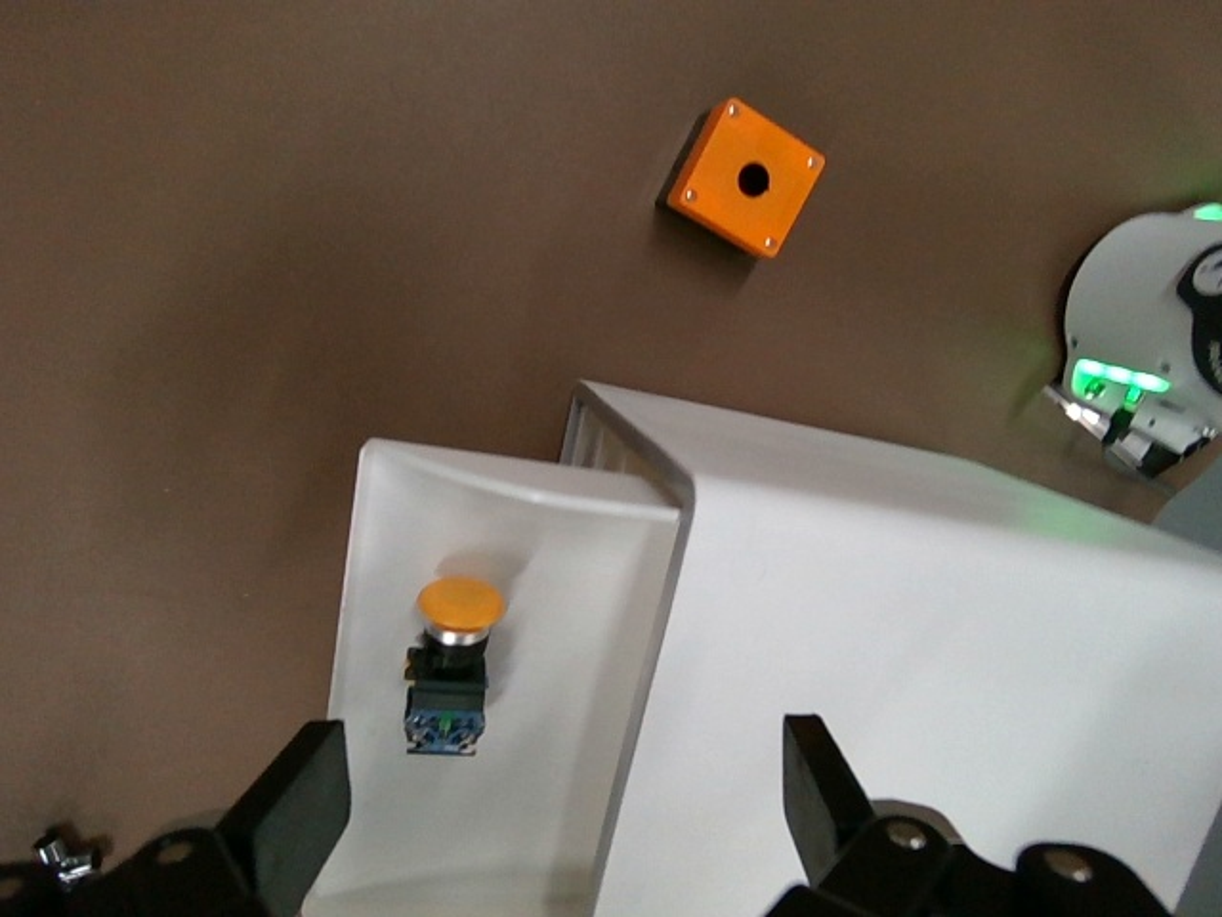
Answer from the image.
**Question:** which is longer irl, the orange box at (745, 182) or the yellow button at (461, 602)
**Answer:** the orange box

**Question:** I need the yellow button at (461, 602) at the orange box at (745, 182). Do I move it left or right in the picture?
**Answer:** right

**Question:** On the screen, to get to the orange box at (745, 182), which vertical direction does the yellow button at (461, 602) need to take?
**Answer:** up

**Question:** The orange box at (745, 182) is fixed. To meet it, should the yellow button at (461, 602) go farther from the camera or closer to the camera? Reply with one of those two words.
**Answer:** farther

